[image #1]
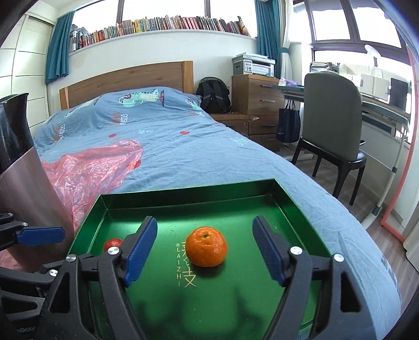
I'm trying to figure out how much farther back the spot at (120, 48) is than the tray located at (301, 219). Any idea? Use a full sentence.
Relative to the tray located at (301, 219), the spot at (120, 48) is further back by 96.1 cm.
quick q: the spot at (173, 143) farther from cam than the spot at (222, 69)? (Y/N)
N
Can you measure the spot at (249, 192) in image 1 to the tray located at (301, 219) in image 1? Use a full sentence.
In the real scene, the spot at (249, 192) in image 1 and the tray located at (301, 219) in image 1 are separated by 9.9 cm, point to point.
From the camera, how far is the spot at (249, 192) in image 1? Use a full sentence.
The camera is separated from the spot at (249, 192) in image 1 by 25.6 cm.
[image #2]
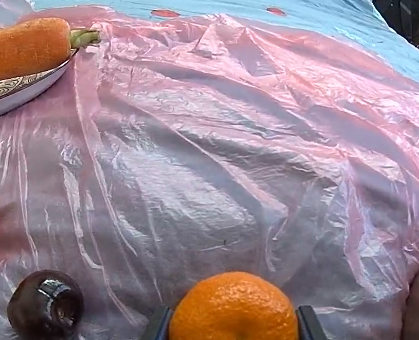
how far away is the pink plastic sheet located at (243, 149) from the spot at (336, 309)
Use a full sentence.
The distance from the spot at (336, 309) to the pink plastic sheet located at (243, 149) is 9.5 cm.
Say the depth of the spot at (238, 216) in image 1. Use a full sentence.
The spot at (238, 216) in image 1 lies at roughly 22.5 cm from the camera.
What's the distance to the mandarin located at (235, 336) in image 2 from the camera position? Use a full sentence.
The z-distance from the camera to the mandarin located at (235, 336) in image 2 is 8.6 cm.
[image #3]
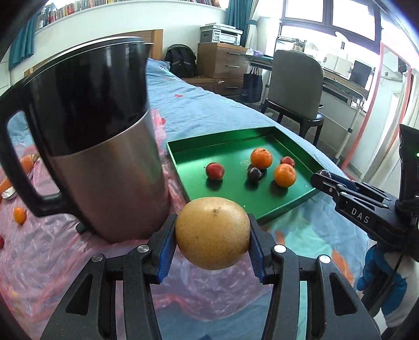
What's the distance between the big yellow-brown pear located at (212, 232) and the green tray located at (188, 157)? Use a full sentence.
The estimated distance from the green tray located at (188, 157) to the big yellow-brown pear located at (212, 232) is 26.1 cm.
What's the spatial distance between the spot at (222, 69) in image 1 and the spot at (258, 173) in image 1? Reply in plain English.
Straight-line distance, the spot at (222, 69) in image 1 to the spot at (258, 173) in image 1: 169.3 cm.
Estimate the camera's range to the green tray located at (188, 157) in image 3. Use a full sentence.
From where the picture was taken, the green tray located at (188, 157) in image 3 is about 33.2 cm away.
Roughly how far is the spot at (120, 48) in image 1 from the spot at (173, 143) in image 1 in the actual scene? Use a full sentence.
The distance from the spot at (120, 48) in image 1 to the spot at (173, 143) in image 1 is 160.3 cm.
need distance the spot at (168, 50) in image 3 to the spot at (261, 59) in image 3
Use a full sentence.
Between the spot at (168, 50) in image 3 and the spot at (261, 59) in image 3, the distance is 95.6 cm.
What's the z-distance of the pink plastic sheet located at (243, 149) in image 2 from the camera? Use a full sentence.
The distance from the camera to the pink plastic sheet located at (243, 149) in image 2 comes out to 17.7 cm.
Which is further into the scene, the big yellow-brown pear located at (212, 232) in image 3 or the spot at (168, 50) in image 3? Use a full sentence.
Comparing the big yellow-brown pear located at (212, 232) in image 3 with the spot at (168, 50) in image 3, the object at greater depth is the spot at (168, 50) in image 3.
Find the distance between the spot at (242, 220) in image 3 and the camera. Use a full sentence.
The depth at the spot at (242, 220) in image 3 is 9.5 cm.
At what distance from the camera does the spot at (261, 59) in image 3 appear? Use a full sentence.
Along the camera's viewing axis, the spot at (261, 59) in image 3 is 108.2 cm out.
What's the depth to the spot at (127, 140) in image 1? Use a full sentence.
The range from the camera to the spot at (127, 140) in image 1 is 54.7 cm.
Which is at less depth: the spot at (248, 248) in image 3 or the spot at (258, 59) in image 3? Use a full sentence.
Comparing the spot at (248, 248) in image 3 with the spot at (258, 59) in image 3, the nearer to the camera is the spot at (248, 248) in image 3.
